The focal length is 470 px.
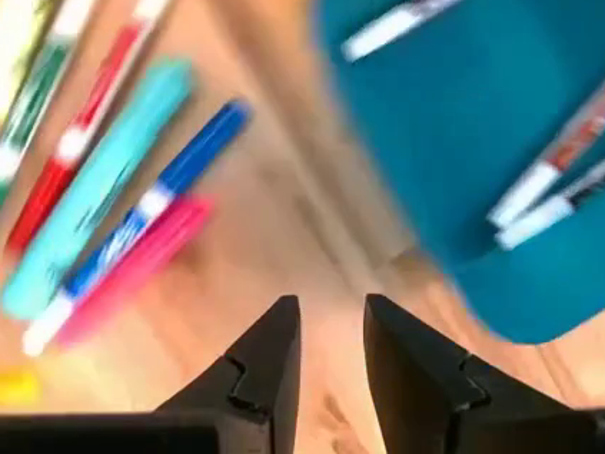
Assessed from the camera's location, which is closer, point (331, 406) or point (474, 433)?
point (474, 433)

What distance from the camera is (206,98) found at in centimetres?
19.2

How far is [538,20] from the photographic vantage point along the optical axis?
7.57 inches

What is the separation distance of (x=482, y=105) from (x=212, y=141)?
0.112 metres

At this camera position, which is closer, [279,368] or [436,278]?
[279,368]

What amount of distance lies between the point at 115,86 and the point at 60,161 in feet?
0.123

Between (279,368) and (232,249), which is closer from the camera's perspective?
(279,368)

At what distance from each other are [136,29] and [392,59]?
0.341 ft

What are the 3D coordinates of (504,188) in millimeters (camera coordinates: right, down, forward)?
(84, -16, 198)

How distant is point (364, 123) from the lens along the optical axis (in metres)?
0.194

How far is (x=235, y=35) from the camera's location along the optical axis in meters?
0.190

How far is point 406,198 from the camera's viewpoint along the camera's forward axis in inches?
7.77

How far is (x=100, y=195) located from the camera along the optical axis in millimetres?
182

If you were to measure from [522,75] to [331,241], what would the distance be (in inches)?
4.10

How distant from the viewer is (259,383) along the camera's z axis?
0.065 meters

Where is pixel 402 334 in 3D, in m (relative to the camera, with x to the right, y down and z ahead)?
(0.018, 0.019, 0.083)

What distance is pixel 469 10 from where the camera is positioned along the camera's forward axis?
191mm

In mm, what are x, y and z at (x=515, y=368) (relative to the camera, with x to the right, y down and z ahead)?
(93, 62, 204)

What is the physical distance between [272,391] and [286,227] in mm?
136

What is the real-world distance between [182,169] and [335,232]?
6.8 cm

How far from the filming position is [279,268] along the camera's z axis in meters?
0.199
